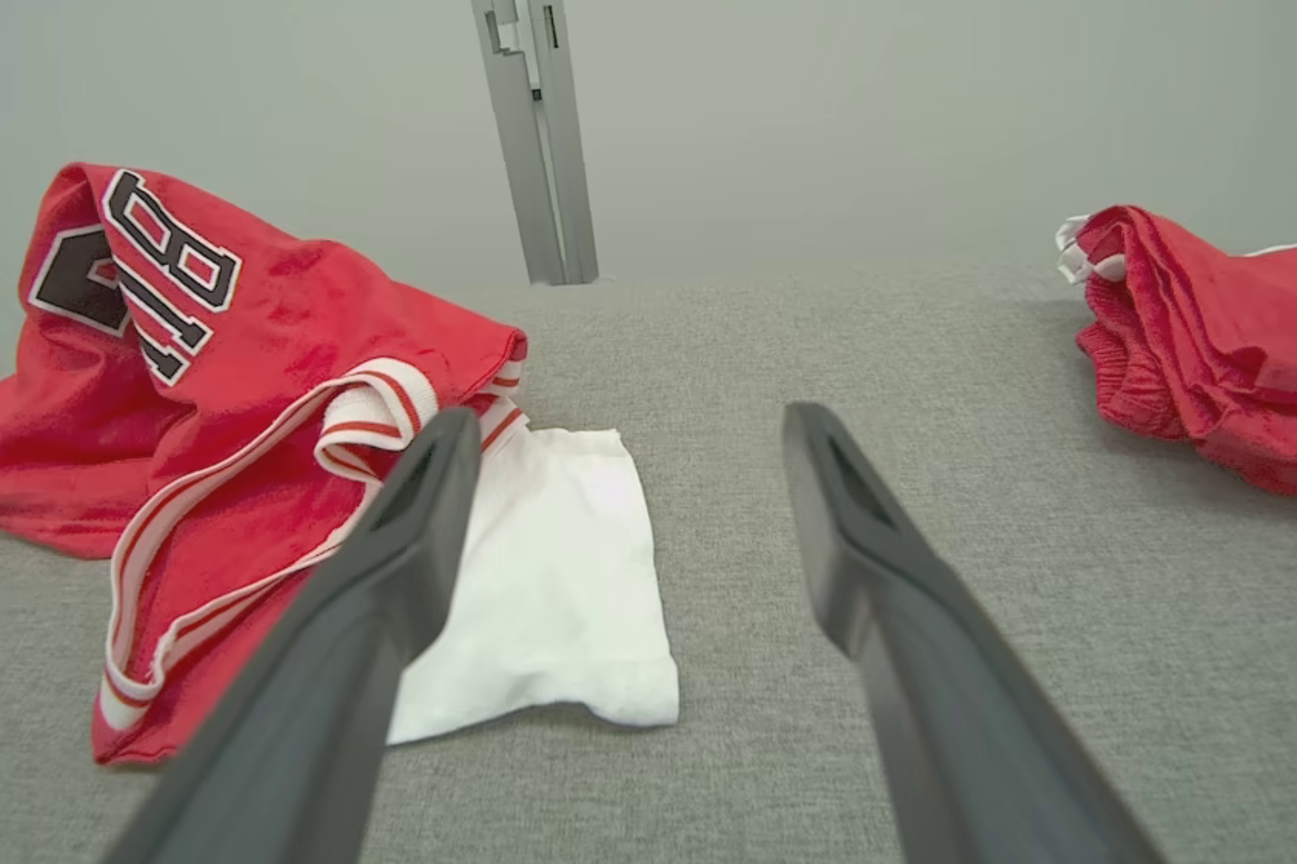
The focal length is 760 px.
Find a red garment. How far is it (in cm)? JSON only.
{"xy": [224, 338], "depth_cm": 31.3}
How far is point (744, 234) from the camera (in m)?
0.754
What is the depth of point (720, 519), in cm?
26.6
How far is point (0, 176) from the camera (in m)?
0.799
